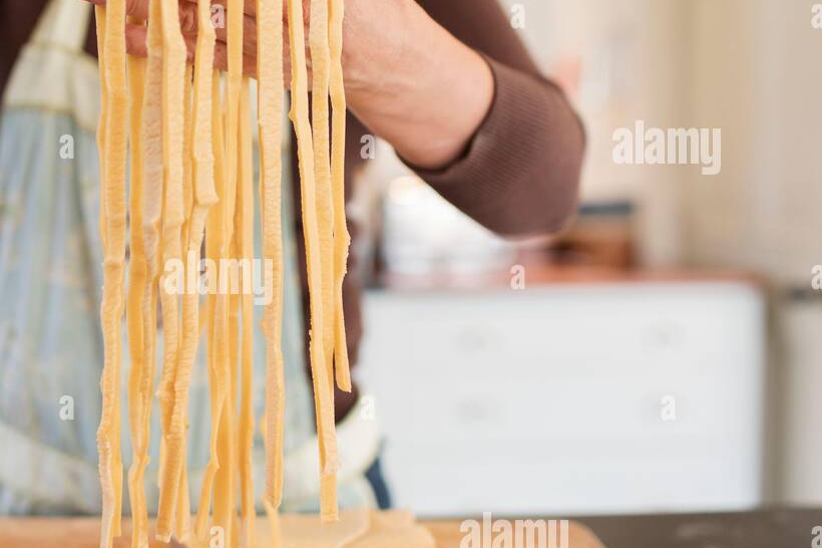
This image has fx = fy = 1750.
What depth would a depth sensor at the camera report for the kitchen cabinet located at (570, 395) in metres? 2.82 m
